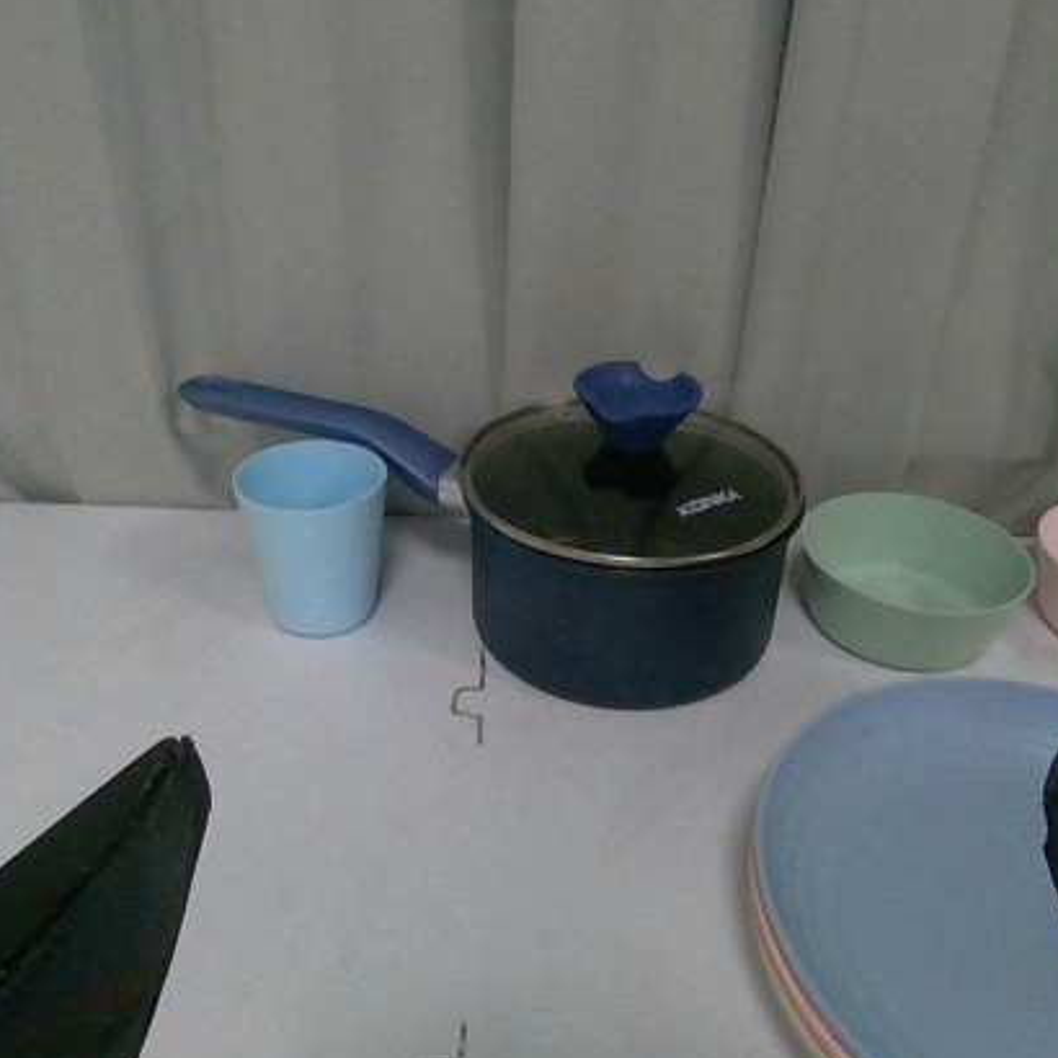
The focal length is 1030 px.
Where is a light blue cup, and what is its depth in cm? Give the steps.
Location: (308, 556)
Edges: (309, 439), (309, 636)
Size in the image = 636 − 439 = 197 px
Real size ≈ 10.3 cm
Depth = focal length × real size / size in the image = 1030 × 10.3 / 197 = 53.9 cm
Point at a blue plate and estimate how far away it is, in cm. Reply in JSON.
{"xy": [904, 876], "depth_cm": 39.9}
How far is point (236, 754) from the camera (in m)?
0.466
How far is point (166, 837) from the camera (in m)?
0.091
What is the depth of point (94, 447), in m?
0.611
